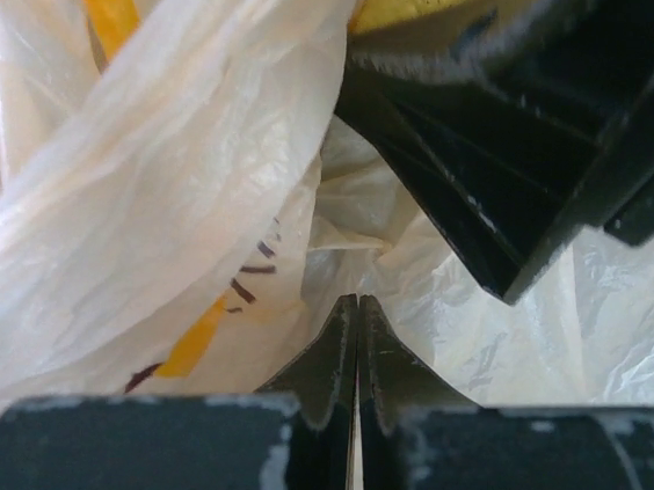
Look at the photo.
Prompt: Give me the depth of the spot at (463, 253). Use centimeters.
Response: Approximately 11.7 centimetres

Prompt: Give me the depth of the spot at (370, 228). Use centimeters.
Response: Approximately 16.0 centimetres

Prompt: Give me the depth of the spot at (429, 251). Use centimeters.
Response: Approximately 16.5 centimetres

